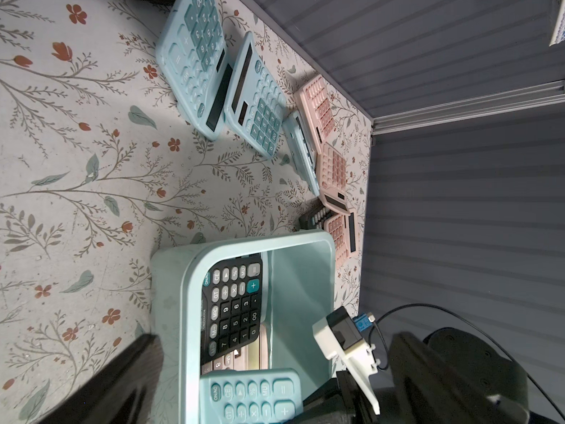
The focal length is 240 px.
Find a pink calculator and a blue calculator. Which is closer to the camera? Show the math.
Pink calculator: pixel (312, 100), depth ≈ 48.0 cm
Blue calculator: pixel (192, 60), depth ≈ 26.0 cm
Comparison: 26.0 < 48.0
Closer: blue calculator
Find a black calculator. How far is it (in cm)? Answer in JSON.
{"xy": [231, 291], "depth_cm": 31.9}
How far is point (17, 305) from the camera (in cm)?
21.5
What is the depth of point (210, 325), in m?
0.298
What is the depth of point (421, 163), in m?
0.724
